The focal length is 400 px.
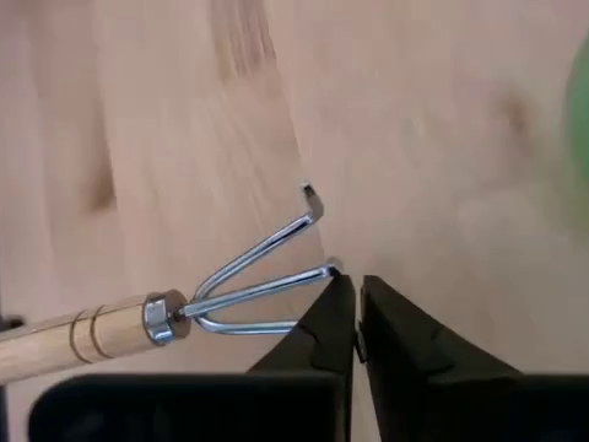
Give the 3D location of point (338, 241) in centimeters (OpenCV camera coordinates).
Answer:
(1.6, 0.7, 14.4)

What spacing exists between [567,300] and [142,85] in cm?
19.3

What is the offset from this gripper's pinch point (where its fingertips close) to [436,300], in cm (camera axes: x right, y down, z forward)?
(3.0, 0.7, 1.9)

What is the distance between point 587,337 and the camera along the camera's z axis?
0.352 ft

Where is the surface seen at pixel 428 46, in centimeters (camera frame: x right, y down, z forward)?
(4.7, -6.0, 13.4)

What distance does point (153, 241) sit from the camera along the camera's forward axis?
7.23 inches

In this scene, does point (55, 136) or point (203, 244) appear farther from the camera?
point (55, 136)

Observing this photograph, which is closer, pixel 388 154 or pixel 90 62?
pixel 388 154

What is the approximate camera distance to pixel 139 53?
0.635ft

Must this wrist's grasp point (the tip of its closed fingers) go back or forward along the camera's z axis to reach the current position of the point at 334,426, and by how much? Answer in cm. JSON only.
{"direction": "back", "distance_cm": 7.2}

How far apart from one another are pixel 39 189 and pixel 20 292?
0.187 feet

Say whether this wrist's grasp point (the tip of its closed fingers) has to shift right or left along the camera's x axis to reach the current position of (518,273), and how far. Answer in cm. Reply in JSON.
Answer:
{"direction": "right", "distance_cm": 5.2}

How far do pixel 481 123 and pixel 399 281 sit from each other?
0.192 feet

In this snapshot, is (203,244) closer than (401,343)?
No

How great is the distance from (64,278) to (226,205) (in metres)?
0.105

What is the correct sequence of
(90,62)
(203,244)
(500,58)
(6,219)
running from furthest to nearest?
(6,219) → (90,62) → (203,244) → (500,58)

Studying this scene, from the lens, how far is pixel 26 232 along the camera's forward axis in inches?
8.77

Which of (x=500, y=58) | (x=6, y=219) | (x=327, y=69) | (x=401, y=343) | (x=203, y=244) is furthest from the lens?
(x=6, y=219)

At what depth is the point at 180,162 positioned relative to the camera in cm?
17.9

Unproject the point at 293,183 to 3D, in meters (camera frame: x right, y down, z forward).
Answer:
(0.000, -0.014, 0.153)

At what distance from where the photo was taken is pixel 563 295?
11.1cm

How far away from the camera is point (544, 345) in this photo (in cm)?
11.2

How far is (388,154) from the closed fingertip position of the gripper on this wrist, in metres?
0.054

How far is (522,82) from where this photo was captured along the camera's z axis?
0.120 m

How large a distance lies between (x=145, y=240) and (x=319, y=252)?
8.7cm

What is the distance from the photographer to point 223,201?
16.8cm

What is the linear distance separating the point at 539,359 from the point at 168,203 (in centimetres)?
15.4
